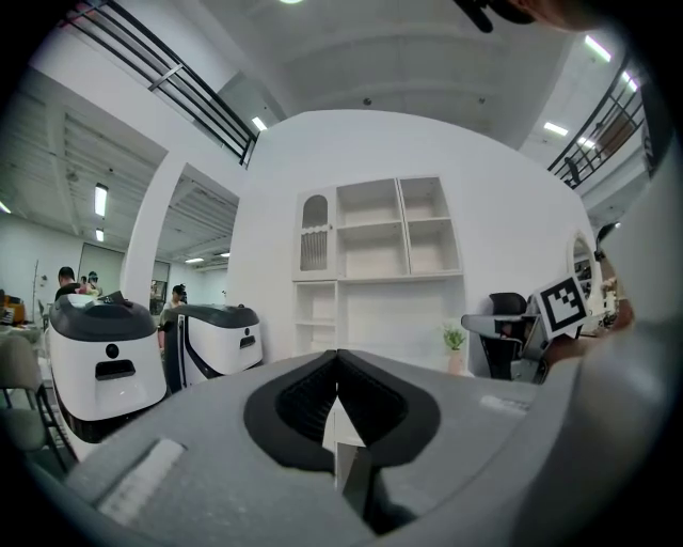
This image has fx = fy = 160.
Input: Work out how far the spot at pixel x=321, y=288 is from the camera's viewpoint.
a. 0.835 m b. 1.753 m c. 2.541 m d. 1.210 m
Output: d
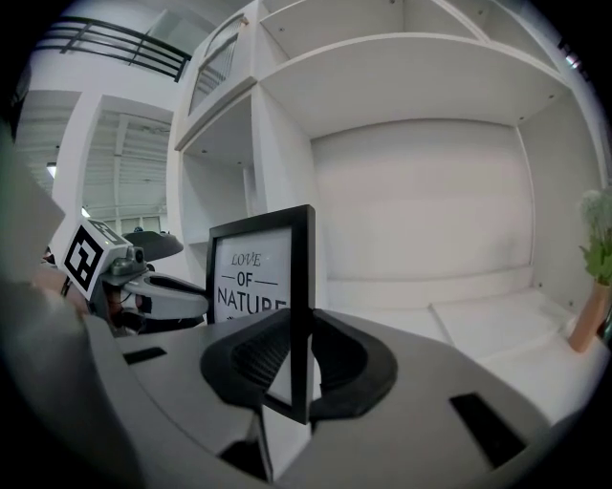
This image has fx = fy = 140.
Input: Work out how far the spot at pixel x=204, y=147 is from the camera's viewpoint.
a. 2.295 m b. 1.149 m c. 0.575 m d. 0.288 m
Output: d
